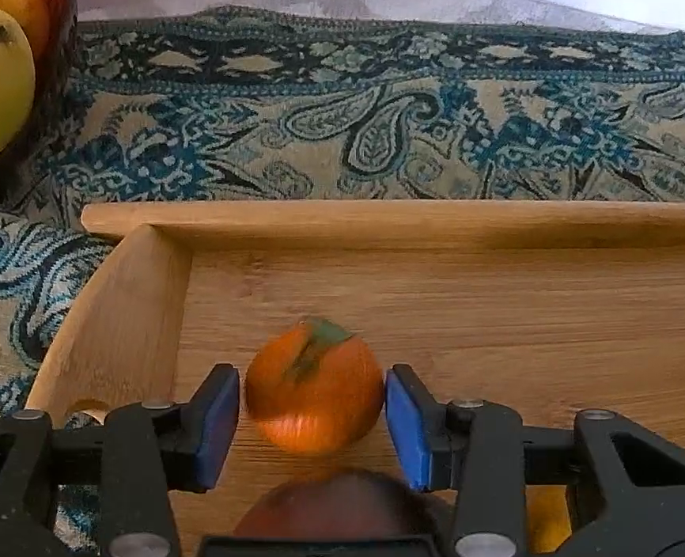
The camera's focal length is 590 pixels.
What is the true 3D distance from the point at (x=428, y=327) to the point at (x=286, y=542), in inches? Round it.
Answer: Roughly 6 in.
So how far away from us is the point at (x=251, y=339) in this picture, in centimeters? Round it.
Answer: Approximately 20 cm.
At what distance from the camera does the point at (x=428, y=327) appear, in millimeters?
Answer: Roughly 207 mm.
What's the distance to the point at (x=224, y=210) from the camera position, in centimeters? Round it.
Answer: Close to 22 cm.
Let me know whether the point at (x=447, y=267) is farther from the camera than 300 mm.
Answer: No
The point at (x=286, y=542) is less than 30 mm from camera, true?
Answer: No
